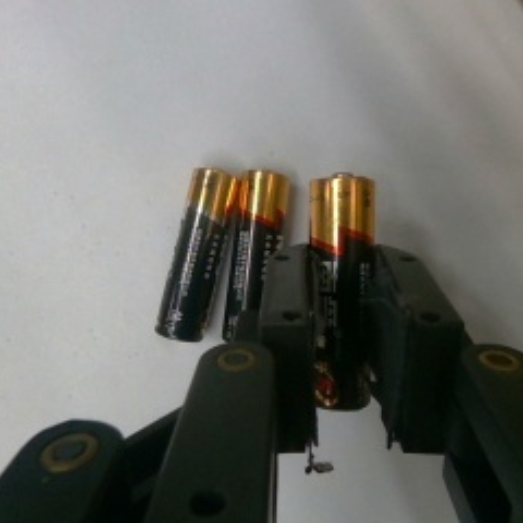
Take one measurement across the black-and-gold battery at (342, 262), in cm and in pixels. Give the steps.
Actual size ≈ 4.5 cm
Endpoints: (342, 173), (342, 408)
Size in pixels = 408 − 173 = 235 px
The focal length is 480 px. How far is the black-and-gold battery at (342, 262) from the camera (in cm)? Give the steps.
Depth = focal length × actual size ÷ size in pixels = 480 × 4.5 ÷ 235 = 9.2 cm
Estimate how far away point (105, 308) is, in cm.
14.5
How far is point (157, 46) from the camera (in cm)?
14.7
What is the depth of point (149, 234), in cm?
14.6
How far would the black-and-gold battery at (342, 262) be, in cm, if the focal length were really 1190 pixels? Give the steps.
Depth = focal length × actual size ÷ size in pixels = 1190 × 4.5 ÷ 235 = 22.8 cm
